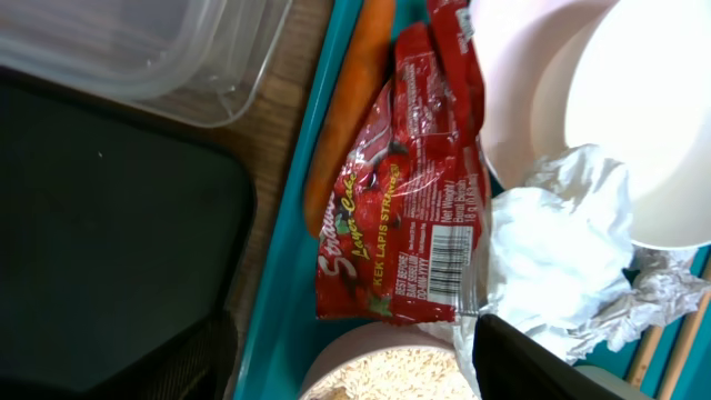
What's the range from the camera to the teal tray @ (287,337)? 20.1 centimeters
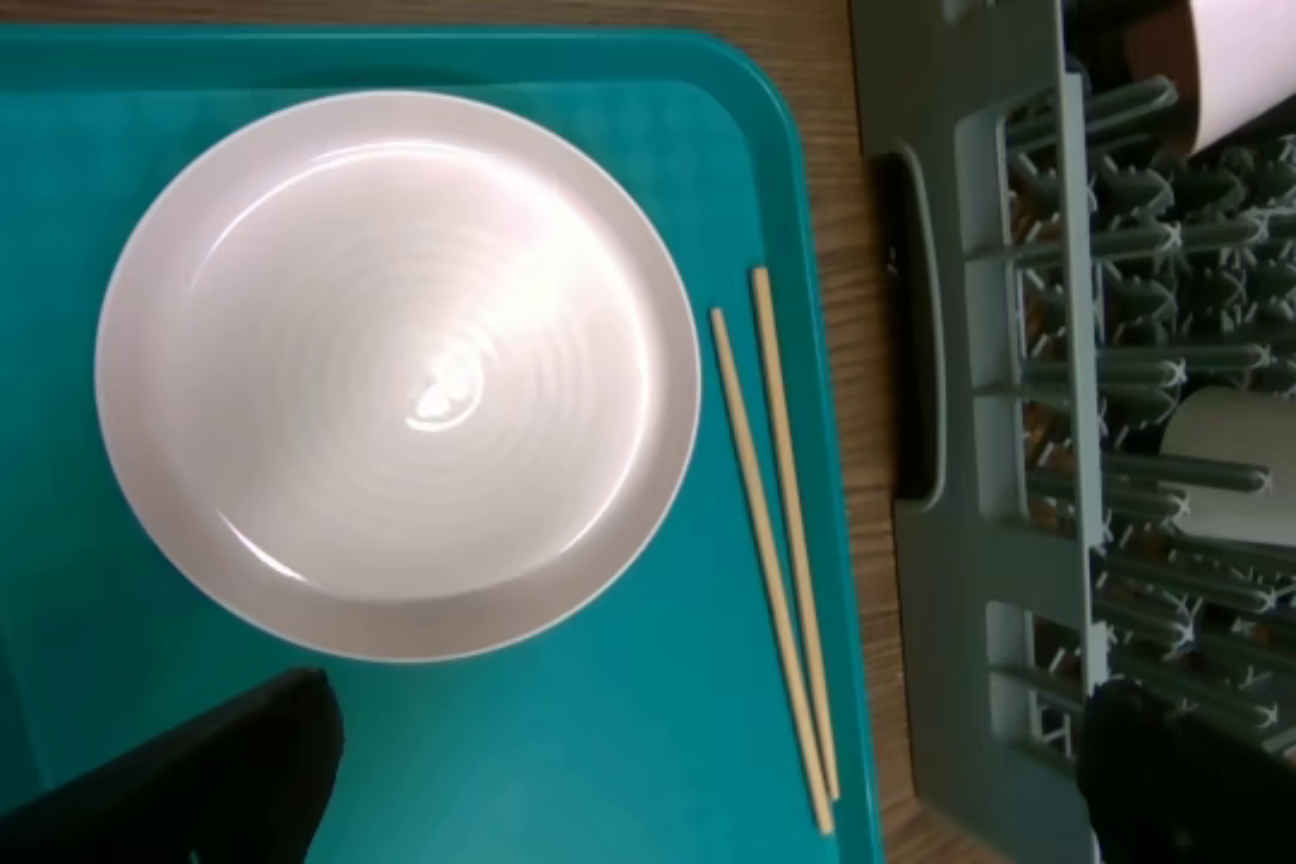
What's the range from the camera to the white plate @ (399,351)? 26.3 centimeters
